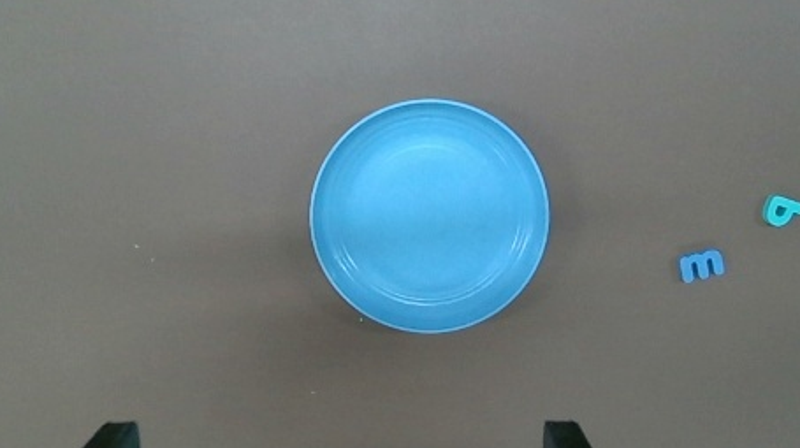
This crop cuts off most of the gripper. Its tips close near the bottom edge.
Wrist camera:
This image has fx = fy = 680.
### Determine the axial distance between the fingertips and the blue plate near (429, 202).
421 millimeters

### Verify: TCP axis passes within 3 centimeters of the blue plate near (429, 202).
No

